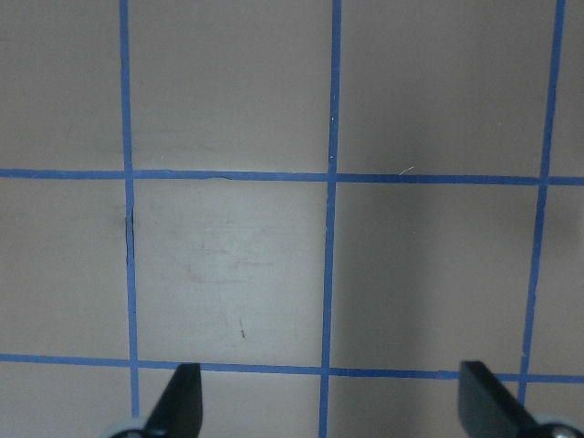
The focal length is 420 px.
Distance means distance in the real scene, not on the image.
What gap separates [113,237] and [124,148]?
0.11 m

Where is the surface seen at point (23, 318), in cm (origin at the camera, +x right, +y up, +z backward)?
(-34.4, -12.7, -53.0)

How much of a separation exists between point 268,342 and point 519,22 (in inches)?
18.32

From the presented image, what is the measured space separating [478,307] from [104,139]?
486mm

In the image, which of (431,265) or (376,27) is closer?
(376,27)

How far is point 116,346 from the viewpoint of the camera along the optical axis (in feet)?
1.74

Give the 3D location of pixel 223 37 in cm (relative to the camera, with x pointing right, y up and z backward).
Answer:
(-8.2, 20.3, -47.6)

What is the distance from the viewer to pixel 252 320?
0.52 m

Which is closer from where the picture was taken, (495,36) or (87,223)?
(495,36)

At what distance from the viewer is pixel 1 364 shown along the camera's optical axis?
0.54m

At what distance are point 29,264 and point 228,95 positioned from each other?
1.058 ft

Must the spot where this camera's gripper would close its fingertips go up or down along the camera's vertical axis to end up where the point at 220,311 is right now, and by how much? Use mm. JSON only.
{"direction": "down", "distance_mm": 56}

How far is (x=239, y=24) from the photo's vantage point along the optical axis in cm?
47.3

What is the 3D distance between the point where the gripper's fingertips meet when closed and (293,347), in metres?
0.37

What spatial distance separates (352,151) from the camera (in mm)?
486

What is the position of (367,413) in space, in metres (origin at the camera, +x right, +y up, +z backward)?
(0.089, -0.245, -0.527)

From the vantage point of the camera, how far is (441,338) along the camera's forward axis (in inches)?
20.09

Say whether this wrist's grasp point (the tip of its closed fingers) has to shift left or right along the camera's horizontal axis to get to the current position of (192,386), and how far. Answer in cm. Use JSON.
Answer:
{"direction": "left", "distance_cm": 4.5}

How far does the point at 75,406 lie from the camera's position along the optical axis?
0.54m

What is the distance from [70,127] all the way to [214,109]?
0.568ft

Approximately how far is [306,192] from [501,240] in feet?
0.77

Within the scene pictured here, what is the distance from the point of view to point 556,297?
0.50 metres

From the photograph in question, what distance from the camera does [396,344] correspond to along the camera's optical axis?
20.23 inches

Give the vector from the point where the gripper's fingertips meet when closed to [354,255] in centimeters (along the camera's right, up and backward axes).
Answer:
(5.8, 1.4, -34.1)

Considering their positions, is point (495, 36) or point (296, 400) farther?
point (296, 400)
